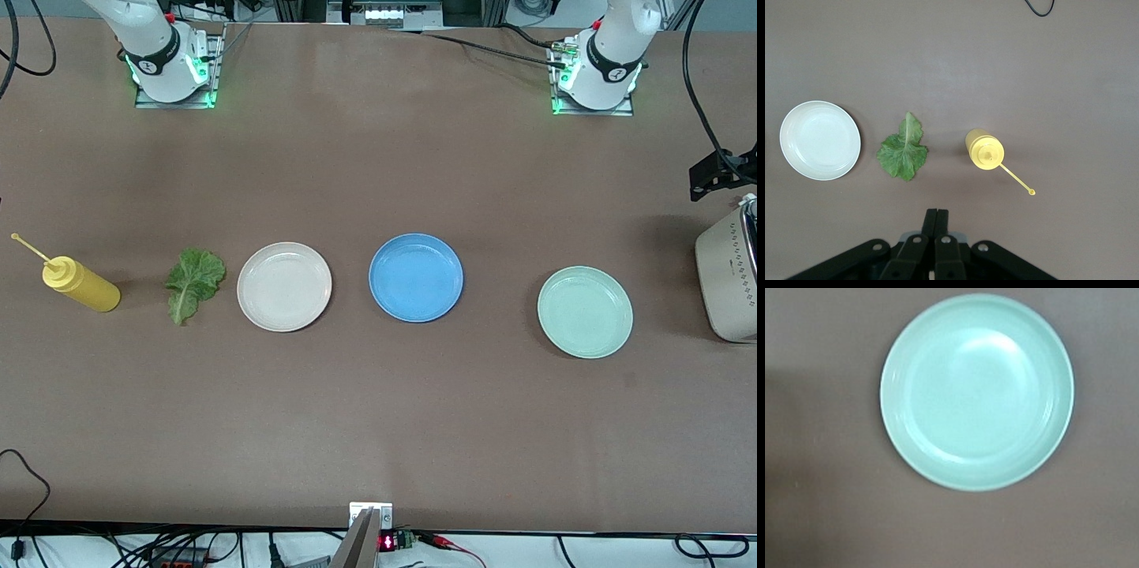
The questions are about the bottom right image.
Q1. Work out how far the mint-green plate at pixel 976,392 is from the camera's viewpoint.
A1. around 53.9 cm

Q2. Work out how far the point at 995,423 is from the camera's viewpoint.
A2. around 54.3 cm

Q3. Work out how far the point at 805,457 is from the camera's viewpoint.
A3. around 54.5 cm

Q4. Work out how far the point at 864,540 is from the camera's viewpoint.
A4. around 56.0 cm

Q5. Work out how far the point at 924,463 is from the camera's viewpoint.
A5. around 53.5 cm

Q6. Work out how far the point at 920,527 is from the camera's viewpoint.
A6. around 56.1 cm

